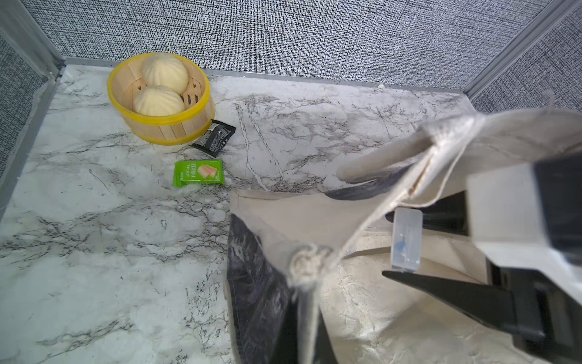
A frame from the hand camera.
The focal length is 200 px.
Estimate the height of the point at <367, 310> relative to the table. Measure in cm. ~9.2 cm
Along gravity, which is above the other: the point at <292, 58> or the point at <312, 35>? The point at <312, 35>
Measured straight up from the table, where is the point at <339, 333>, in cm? ~8.9 cm
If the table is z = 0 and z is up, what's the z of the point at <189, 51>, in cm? ~2.0 cm
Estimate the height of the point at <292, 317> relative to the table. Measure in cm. ~27.6 cm
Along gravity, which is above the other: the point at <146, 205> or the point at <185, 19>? The point at <185, 19>
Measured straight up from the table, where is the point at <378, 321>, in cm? ~9.3 cm
